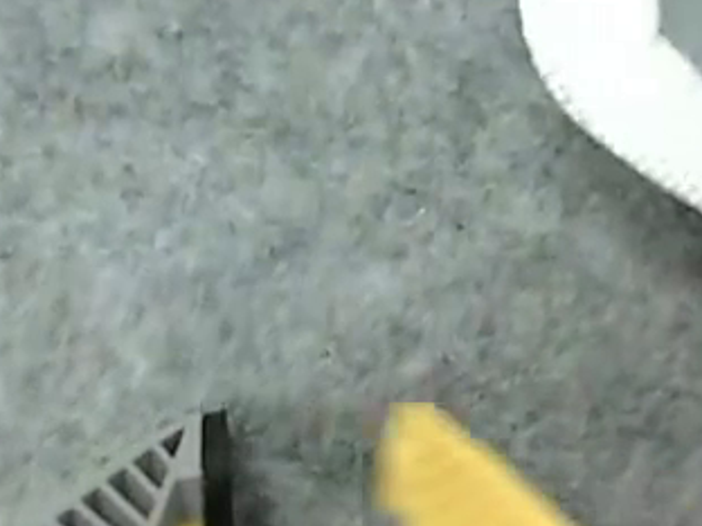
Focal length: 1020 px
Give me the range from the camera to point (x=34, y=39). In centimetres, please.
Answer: 12.0 cm
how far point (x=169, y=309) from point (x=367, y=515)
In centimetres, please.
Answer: 3.5 cm
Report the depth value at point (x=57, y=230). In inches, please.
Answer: 4.7 in
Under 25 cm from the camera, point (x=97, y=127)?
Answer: yes
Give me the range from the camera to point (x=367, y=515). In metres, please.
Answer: 0.124 m
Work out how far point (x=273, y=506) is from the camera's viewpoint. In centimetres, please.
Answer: 12.4 cm
